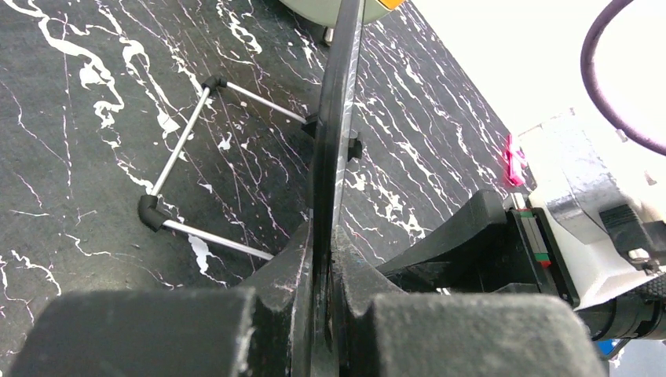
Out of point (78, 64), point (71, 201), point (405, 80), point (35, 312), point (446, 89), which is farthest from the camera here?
point (446, 89)

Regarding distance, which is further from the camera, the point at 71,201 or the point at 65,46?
the point at 65,46

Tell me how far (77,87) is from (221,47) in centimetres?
14.5

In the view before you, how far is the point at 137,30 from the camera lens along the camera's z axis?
29.5cm

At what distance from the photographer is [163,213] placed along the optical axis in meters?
0.239

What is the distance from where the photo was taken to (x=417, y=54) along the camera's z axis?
636 mm

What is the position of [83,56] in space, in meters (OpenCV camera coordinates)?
(-0.185, -0.103, 0.255)

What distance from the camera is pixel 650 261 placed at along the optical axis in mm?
117

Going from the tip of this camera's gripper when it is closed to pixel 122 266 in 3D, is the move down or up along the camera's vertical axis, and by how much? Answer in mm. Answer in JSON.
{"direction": "down", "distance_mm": 28}

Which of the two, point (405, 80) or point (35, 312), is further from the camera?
point (405, 80)

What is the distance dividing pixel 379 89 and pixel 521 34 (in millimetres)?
431

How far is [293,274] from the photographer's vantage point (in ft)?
0.298

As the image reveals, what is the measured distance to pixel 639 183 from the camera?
11.0cm

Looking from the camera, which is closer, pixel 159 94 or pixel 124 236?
pixel 124 236

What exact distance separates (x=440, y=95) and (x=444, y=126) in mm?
84

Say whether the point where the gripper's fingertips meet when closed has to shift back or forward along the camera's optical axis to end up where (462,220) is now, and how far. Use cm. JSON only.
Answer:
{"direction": "forward", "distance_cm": 3.8}

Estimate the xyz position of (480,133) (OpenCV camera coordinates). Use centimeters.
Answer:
(29.1, -11.2, 64.3)

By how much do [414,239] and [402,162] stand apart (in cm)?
10.9

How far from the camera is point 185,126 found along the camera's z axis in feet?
0.919

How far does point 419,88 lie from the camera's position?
1.881ft

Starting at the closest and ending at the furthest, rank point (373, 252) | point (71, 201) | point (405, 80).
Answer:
point (71, 201) < point (373, 252) < point (405, 80)

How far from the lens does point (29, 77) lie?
226 millimetres

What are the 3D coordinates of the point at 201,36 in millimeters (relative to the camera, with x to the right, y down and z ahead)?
(-125, -154, 335)

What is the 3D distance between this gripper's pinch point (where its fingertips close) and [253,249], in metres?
0.131

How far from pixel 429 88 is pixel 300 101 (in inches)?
12.30

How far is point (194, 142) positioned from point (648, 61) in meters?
0.794

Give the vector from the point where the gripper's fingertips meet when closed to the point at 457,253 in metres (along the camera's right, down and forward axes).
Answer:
(0.077, 0.016, 0.045)
